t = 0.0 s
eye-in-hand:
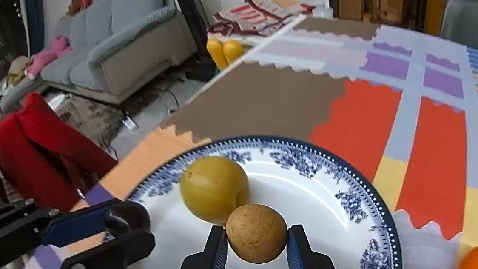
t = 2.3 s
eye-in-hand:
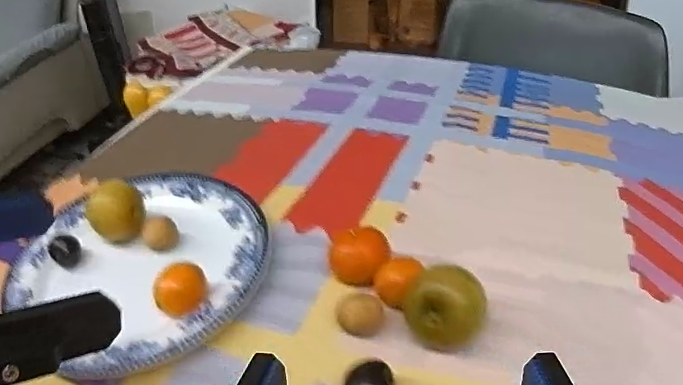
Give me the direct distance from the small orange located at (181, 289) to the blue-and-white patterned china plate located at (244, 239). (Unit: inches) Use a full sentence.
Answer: The real-world distance between the small orange located at (181, 289) and the blue-and-white patterned china plate located at (244, 239) is approximately 3.0 inches.
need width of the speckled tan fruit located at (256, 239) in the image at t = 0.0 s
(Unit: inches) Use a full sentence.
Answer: From the image, the width of the speckled tan fruit located at (256, 239) in the image at t = 0.0 s is estimated at 1.1 inches.
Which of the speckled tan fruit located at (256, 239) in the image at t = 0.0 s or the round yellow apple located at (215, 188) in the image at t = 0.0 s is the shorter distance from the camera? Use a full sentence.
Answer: Between the speckled tan fruit located at (256, 239) in the image at t = 0.0 s and the round yellow apple located at (215, 188) in the image at t = 0.0 s, the lens is nearest to the speckled tan fruit.
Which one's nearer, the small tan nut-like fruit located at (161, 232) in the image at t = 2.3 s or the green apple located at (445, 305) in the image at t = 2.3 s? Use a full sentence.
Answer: The small tan nut-like fruit located at (161, 232) in the image at t = 2.3 s and the green apple located at (445, 305) in the image at t = 2.3 s differ in depth, and the closer of them is the green apple.
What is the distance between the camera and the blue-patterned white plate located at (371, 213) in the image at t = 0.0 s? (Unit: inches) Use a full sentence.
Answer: Relative to the camera, the blue-patterned white plate located at (371, 213) in the image at t = 0.0 s sits at a depth of 6.6 inches.
